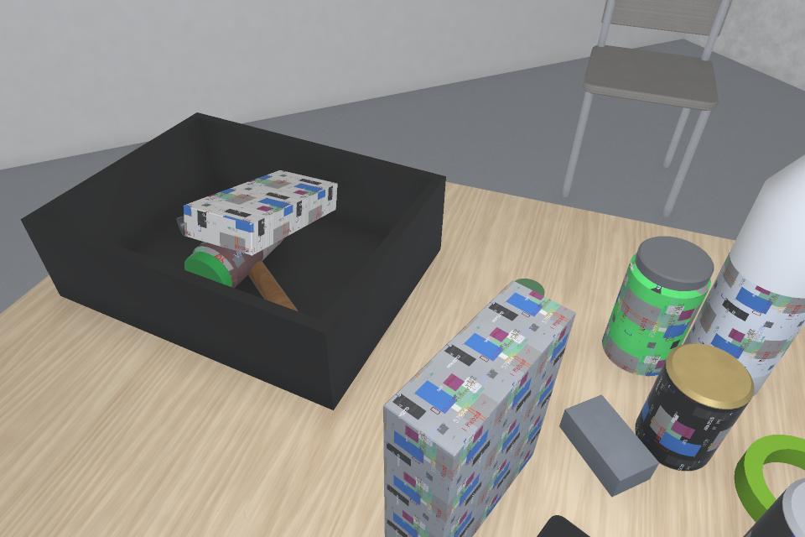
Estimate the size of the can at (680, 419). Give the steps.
Physical size: about 12.1 cm
Opposite edges: (655, 457), (725, 352)
Size in pixels = sqrt((725 - 655)^2 + (457 - 352)^2) = 126 px
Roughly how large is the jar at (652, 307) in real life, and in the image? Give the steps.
Physical size: about 15.5 cm
Opposite edges: (622, 368), (686, 240)
Size in pixels = sqrt((686 - 622)^2 + (368 - 240)^2) = 143 px
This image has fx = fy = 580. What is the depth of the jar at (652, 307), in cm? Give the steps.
Depth = focal length * physical size / size in pixels = 580 * 15.5 / 143 = 62.9 cm
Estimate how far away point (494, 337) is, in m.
0.420
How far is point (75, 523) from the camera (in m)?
0.515
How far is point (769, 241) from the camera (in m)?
0.511
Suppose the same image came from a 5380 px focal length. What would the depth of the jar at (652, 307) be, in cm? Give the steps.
Depth = focal length * physical size / size in pixels = 5380 * 15.5 / 143 = 583.1 cm
